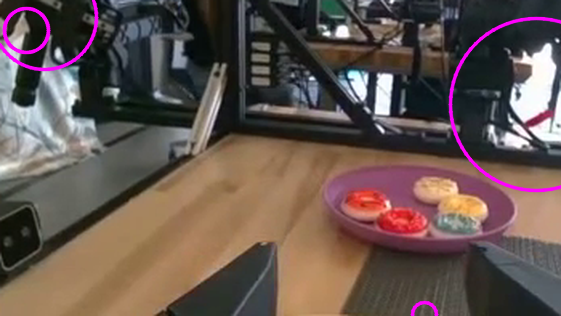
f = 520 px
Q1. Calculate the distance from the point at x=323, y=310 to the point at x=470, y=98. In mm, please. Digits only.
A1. 439

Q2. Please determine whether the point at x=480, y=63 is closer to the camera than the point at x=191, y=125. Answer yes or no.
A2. Yes

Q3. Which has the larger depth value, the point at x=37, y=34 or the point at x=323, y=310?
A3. point at x=37, y=34

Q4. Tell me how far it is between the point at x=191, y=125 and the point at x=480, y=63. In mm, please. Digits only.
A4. 434

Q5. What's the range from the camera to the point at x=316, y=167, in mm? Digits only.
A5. 669

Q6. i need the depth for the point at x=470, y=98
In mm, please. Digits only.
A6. 700

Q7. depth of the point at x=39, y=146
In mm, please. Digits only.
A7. 2735

